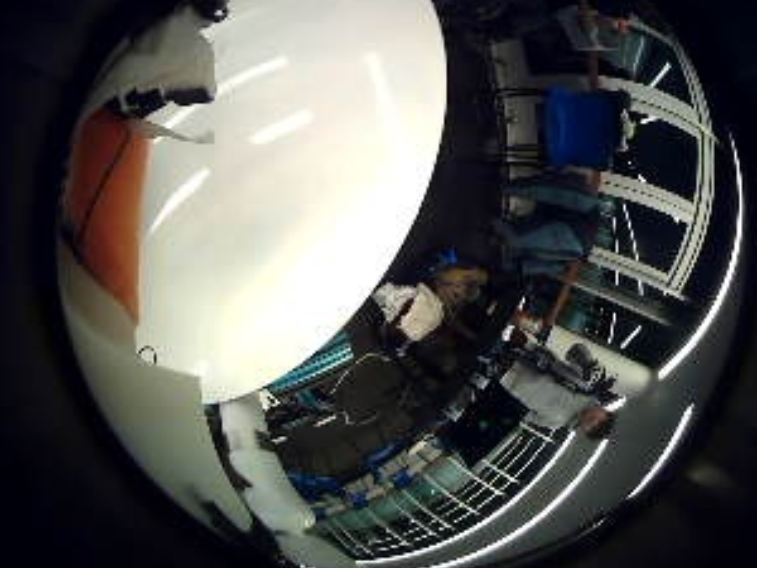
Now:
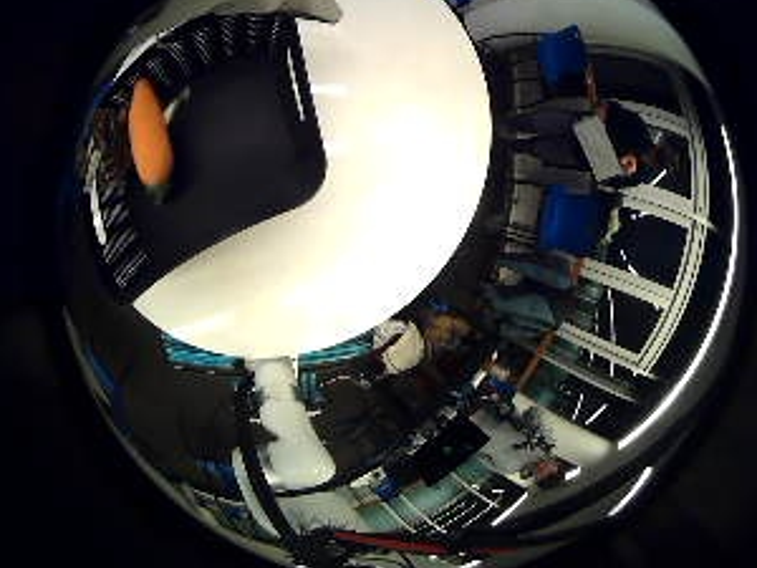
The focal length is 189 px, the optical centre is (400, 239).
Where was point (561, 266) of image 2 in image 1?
[579, 184]
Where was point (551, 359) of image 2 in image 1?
[579, 284]
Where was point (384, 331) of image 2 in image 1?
[394, 300]
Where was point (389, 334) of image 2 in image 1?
[400, 302]
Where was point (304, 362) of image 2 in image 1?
[276, 387]
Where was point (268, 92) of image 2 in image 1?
out of view
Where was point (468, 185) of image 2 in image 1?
[415, 79]
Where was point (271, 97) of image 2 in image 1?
out of view
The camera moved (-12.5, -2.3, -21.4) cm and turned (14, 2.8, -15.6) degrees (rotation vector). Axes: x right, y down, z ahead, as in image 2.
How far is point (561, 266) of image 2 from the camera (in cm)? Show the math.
In image 1: (579, 184)
Lens distortion: too large to triangulate
Depth by eye ≈ 117.0 cm
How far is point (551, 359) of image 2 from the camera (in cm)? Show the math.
In image 1: (579, 284)
Lens distortion: too large to triangulate
Depth by eye ≈ 193.3 cm
